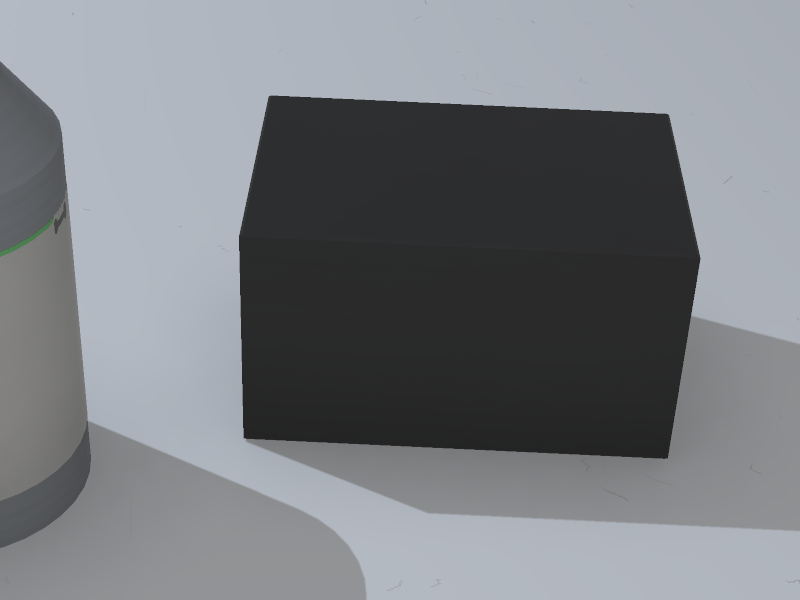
- how wide the box at column 465, row 277 is? Use inches. Digits only.
= 4.5
- For this image, determine the depth of the box at column 465, row 277. Use inches. Digits only.
= 16.5
